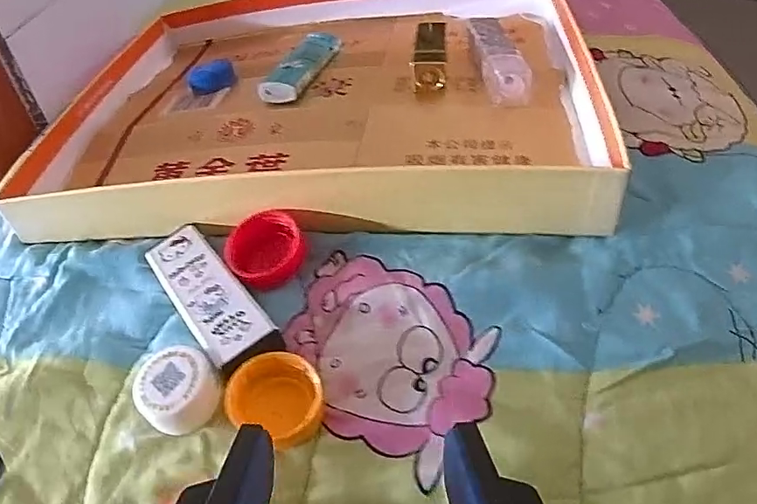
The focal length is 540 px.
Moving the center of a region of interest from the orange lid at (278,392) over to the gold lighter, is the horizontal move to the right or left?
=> right
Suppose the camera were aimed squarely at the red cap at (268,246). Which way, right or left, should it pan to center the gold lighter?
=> right
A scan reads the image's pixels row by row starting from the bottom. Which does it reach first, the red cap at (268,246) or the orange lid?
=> the orange lid
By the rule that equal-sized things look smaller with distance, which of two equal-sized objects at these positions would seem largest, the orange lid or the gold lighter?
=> the orange lid
